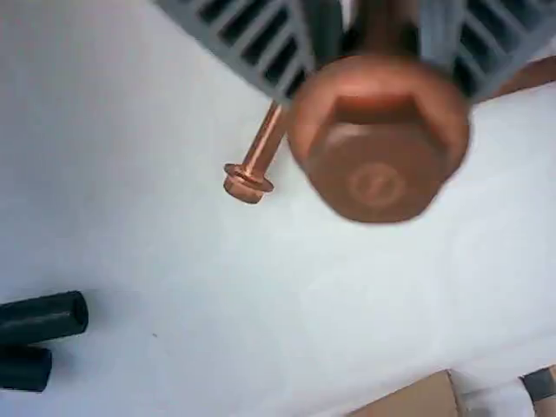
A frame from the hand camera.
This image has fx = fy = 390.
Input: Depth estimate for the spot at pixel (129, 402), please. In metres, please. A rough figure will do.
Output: About 0.28 metres.
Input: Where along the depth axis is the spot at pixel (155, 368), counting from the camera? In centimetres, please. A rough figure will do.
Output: About 28 centimetres.
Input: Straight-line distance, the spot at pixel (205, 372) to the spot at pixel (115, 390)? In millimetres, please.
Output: About 64 millimetres.
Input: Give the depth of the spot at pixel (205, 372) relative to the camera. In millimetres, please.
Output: About 284 millimetres.
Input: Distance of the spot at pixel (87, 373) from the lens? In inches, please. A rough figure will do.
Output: About 11 inches.
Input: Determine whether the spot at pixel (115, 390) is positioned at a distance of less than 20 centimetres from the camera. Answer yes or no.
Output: No.
